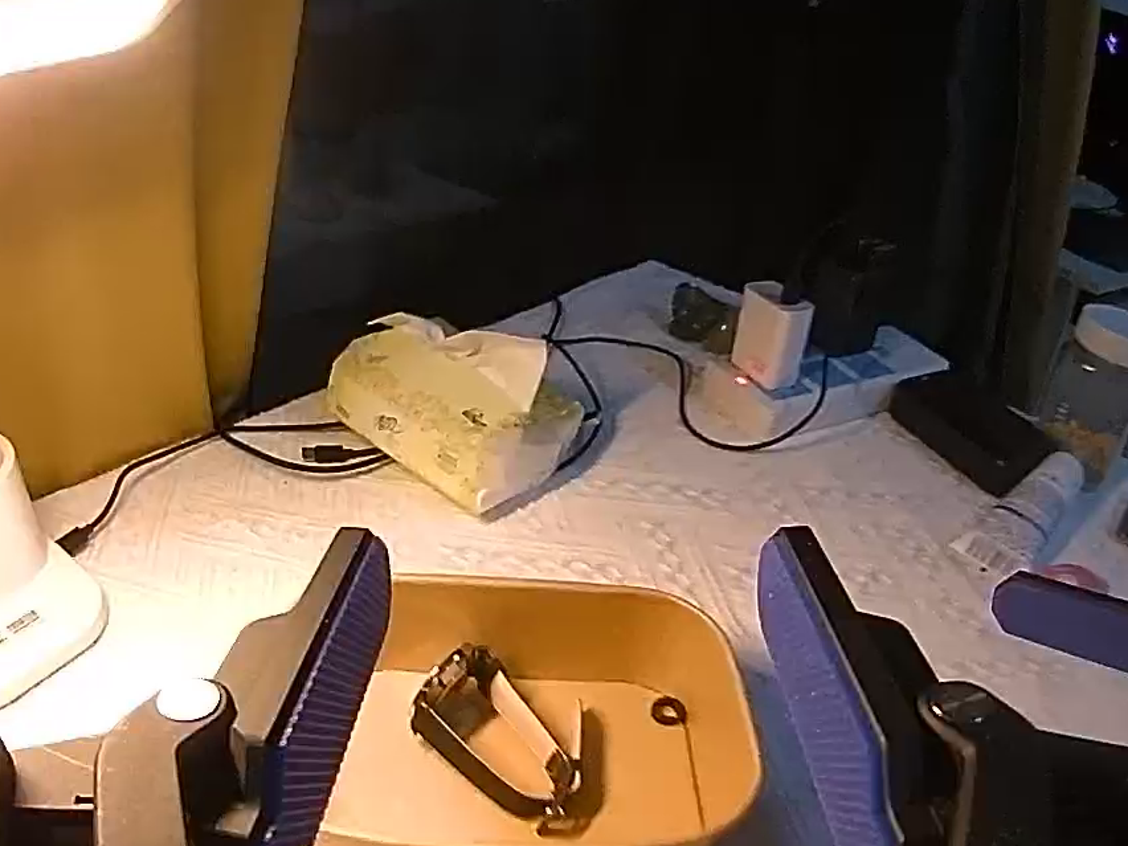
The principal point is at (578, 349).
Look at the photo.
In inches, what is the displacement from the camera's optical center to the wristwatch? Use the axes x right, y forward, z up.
[-0.9, 11.3, -6.2]
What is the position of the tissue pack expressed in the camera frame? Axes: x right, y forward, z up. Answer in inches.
[-2.4, 16.0, -1.6]
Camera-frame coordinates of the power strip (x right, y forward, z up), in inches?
[5.5, 19.9, -1.9]
